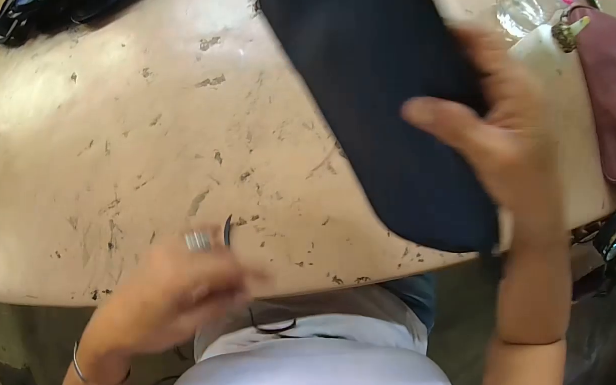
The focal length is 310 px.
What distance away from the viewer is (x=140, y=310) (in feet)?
0.49

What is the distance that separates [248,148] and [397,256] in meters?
0.17

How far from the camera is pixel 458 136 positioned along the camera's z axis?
12.9cm

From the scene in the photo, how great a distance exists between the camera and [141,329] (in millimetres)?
150

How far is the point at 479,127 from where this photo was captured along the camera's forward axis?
12.4 cm

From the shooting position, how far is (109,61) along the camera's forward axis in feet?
0.89

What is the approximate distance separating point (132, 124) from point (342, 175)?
0.21 m

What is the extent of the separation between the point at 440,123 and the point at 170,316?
0.18 m

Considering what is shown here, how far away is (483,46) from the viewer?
11.0 cm

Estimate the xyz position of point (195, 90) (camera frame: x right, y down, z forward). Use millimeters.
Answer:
(-108, -101, 275)

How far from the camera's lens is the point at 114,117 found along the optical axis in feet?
0.88

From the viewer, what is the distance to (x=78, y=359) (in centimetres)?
16.5

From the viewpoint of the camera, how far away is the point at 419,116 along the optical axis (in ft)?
0.43

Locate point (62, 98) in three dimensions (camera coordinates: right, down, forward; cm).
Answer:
(-28.6, -11.7, 26.6)

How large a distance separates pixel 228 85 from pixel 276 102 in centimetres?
5.0

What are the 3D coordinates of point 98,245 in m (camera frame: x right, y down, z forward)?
(-0.213, 0.053, 0.259)
